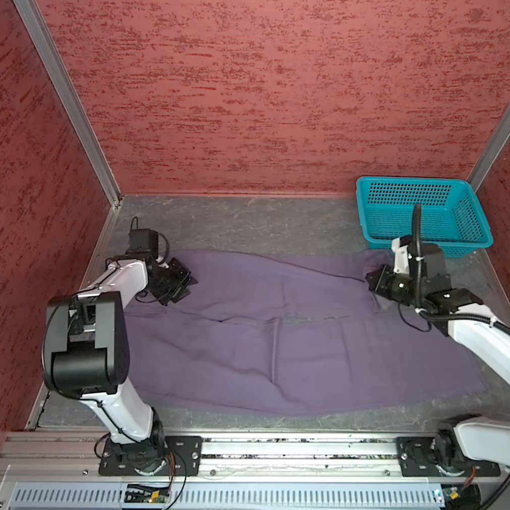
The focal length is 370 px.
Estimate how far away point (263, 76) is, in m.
0.936
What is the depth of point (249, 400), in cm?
81.8
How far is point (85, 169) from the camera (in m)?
1.099
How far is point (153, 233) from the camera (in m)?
0.821
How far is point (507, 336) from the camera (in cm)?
52.7
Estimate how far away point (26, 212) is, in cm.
83.2
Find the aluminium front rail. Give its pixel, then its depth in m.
(24, 456), 0.764 m
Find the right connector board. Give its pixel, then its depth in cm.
(462, 502), 71.7 cm
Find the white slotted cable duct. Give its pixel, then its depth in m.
(20, 495), 0.715 m
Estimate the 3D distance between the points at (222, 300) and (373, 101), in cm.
67.5
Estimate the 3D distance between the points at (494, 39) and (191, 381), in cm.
109.0
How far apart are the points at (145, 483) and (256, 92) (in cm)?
93.4
